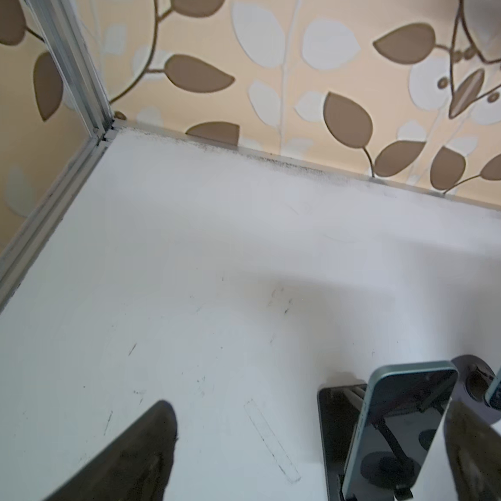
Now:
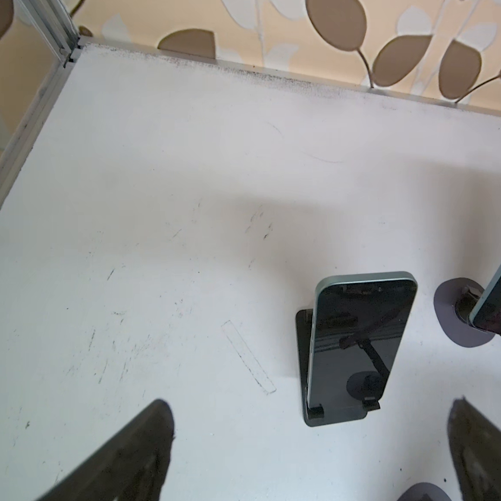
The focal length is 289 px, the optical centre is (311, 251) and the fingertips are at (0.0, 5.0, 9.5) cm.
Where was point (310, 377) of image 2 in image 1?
[351, 465]
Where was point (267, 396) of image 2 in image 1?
[292, 485]
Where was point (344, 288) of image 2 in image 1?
[395, 376]
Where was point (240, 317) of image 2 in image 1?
[262, 397]
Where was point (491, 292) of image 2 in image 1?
out of view
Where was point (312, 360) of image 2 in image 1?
[355, 448]
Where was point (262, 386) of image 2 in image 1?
[286, 473]
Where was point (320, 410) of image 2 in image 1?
out of view
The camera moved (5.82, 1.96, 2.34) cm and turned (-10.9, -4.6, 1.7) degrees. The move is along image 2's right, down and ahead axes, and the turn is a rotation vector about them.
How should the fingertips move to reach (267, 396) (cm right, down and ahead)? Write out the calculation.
Same point in image 1: (292, 485)
Lens distortion: small
With the camera's turn undone = (292, 485) rotated by (10.9, 4.6, -1.7) degrees = (322, 405)
Parallax in x = 322 − 267 = 55 px
Pixels from centre = 322 − 311 = 11 px
Depth = (focal length × move right − pixels from centre × move ahead) / parallax = (289 × 5.82 − 11 × 2.34) / 55 = (1681.98 − 25.74) / 55 = 1656.24 / 55 = 30.1 cm
Right of the camera ≈ -4.5 cm
Down from the camera ≈ 14.1 cm
From the fingertips = (right, down, depth) − fingertips = (-4.5, 14.1, 30.1) − (0.0, 5.0, 9.5) = (-4.5, 9.1, 20.6) cm
Is that point where the fingertips would close? no
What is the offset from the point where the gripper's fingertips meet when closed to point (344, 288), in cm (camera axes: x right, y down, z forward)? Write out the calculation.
Same point in image 1: (395, 376)
Lens distortion: small
With the camera's turn undone = (395, 376) rotated by (10.9, 4.6, -1.7) degrees = (418, 315)
Parallax in x = 418 − 344 = 74 px
Pixels from centre = 418 − 311 = 107 px
Depth = (focal length × move right − pixels from centre × move ahead) / parallax = (289 × 5.82 − 107 × 2.34) / 74 = (1681.98 − 250.38) / 74 = 1431.6 / 74 = 19.3 cm
Right of the camera ≈ 2.2 cm
Down from the camera ≈ 2.3 cm
From the fingertips = (right, down, depth) − fingertips = (2.2, 2.3, 19.3) − (0.0, 5.0, 9.5) = (2.2, -2.7, 9.8) cm
Is that point where the fingertips would close? no
